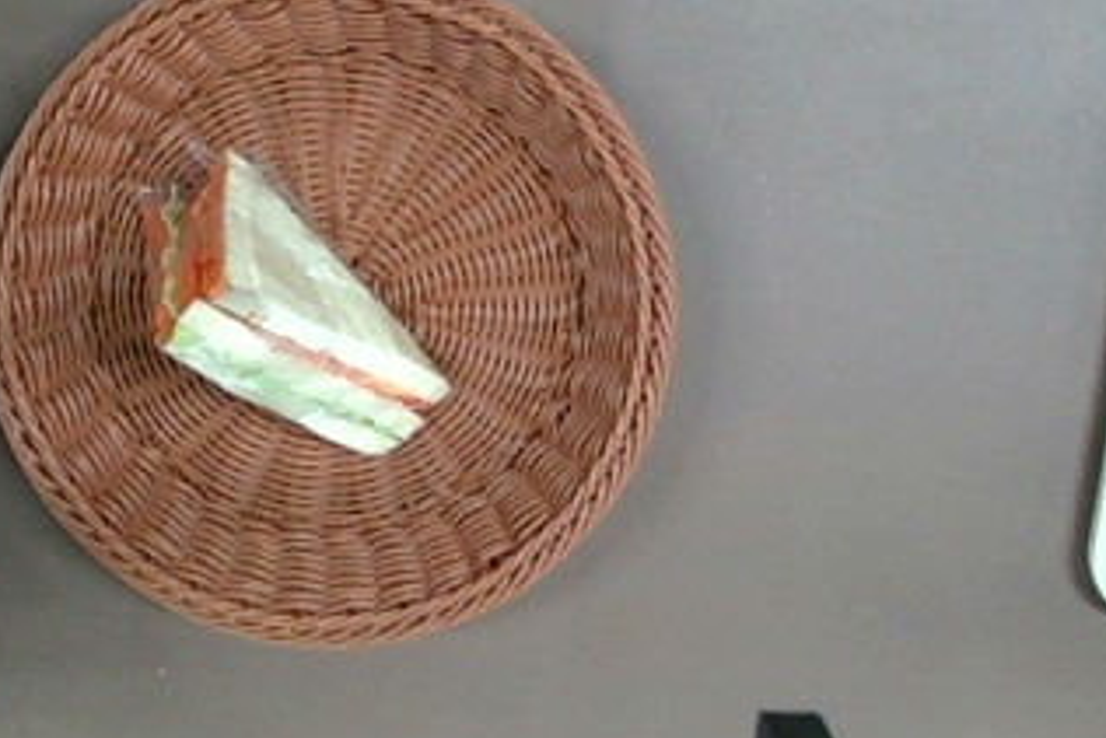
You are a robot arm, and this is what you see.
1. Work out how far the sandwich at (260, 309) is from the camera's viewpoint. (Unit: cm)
roughly 50.1 cm
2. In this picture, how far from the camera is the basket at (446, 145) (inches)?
roughly 23.6 in
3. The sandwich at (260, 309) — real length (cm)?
roughly 14.4 cm
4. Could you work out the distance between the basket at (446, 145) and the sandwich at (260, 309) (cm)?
roughly 13.8 cm
